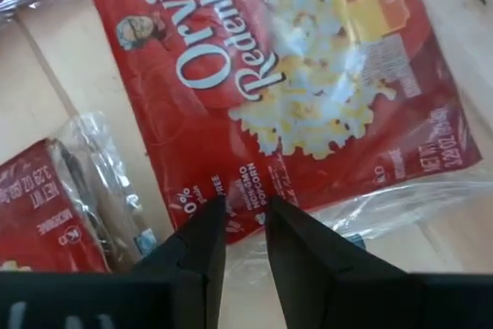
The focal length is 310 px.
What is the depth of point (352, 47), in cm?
11.2
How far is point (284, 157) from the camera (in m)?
0.11
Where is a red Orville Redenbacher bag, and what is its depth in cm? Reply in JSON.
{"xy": [292, 86], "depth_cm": 11.1}
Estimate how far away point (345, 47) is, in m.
0.11
